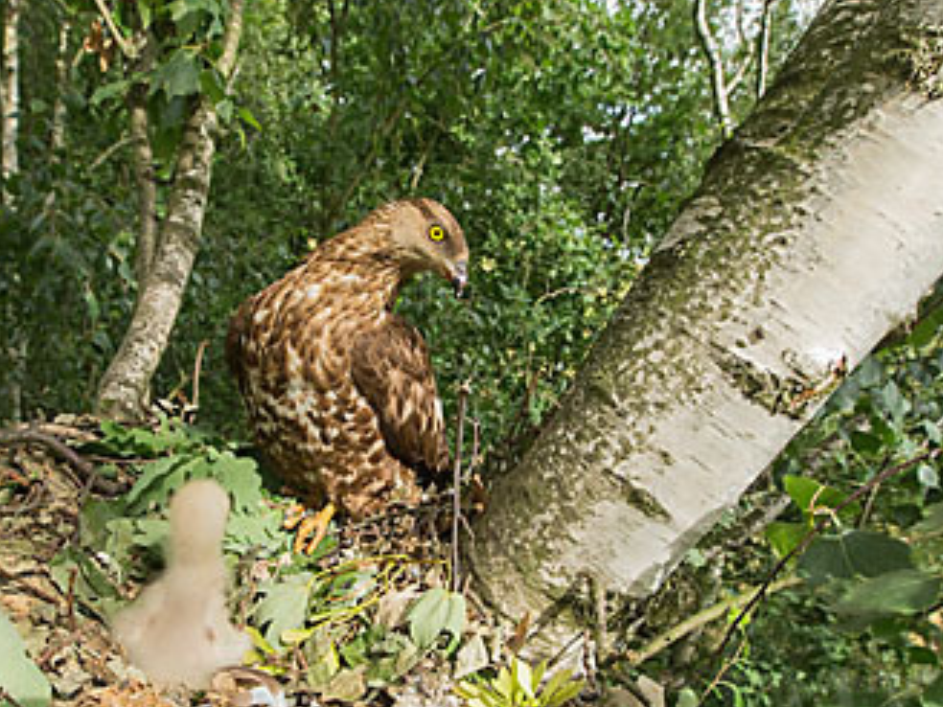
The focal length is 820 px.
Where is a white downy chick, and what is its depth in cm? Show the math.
Position in the image: (185, 599)
Edges: (171, 682), (205, 481)
Span in pixels = √((205 − 171)² + (682 − 481)²) = 204 px
True span ≈ 16.8 cm
Depth = focal length × true span ÷ span in pixels = 820 × 16.8 ÷ 204 = 67.5 cm
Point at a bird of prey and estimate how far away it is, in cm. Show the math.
Position in the image: (349, 363)
Edges: (320, 527), (383, 205)
Span in pixels = √((383 − 320)² + (527 − 205)²) = 328 px
True span ≈ 38.0 cm
Depth = focal length × true span ÷ span in pixels = 820 × 38.0 ÷ 328 = 95.0 cm
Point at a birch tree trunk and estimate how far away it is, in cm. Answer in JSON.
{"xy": [171, 231], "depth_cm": 117.2}
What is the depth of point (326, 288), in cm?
96.6
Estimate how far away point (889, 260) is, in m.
0.584
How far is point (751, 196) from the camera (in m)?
0.608
